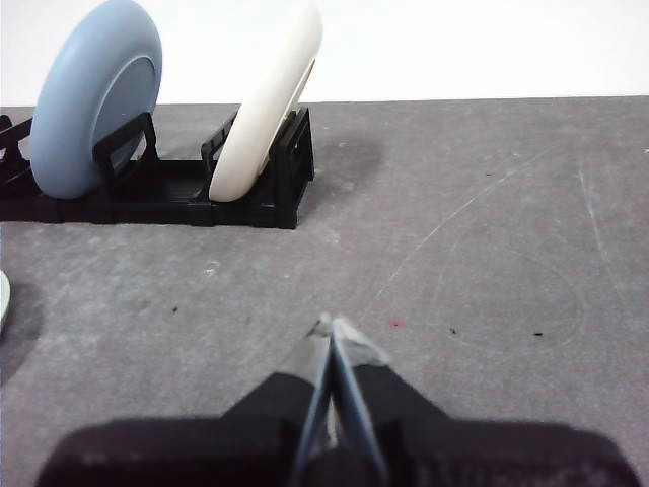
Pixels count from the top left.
Query: Estimate the extra distance from the camera to the rack @ (255, 198) compared with the point at (344, 292).
A: 3 centimetres B: 1 centimetre C: 5 centimetres D: 8 centimetres
Result: D
Query: Estimate the extra distance from the camera to the point at (350, 116) compared with the point at (544, 367).
A: 41 centimetres B: 22 centimetres C: 12 centimetres D: 76 centimetres
Result: A
Query: Estimate the extra distance from the camera to the point at (103, 208) compared with the point at (133, 325).
A: 22 centimetres B: 42 centimetres C: 6 centimetres D: 11 centimetres
Result: D
